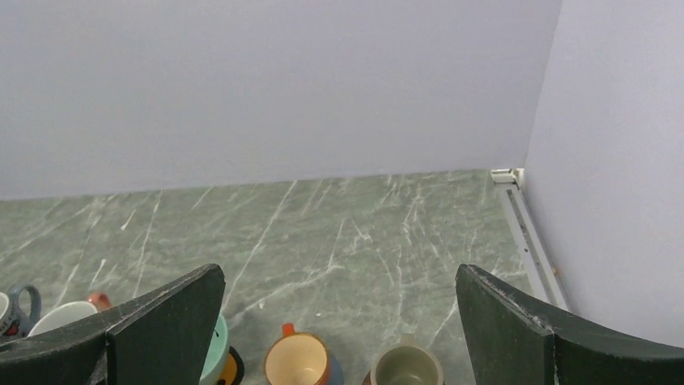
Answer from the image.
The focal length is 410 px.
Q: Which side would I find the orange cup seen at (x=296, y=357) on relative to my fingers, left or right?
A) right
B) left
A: B) left
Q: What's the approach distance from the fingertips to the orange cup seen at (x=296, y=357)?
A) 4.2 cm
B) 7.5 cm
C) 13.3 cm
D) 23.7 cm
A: B) 7.5 cm
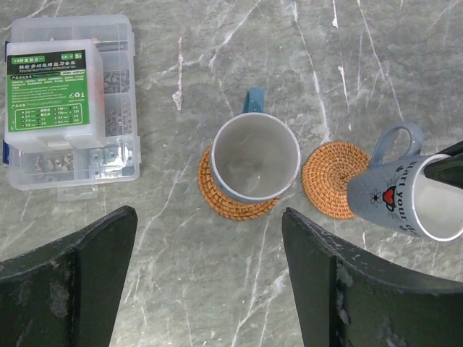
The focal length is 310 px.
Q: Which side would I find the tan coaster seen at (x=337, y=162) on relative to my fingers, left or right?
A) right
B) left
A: A) right
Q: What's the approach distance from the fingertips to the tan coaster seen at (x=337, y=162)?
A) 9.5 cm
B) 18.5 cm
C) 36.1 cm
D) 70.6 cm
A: B) 18.5 cm
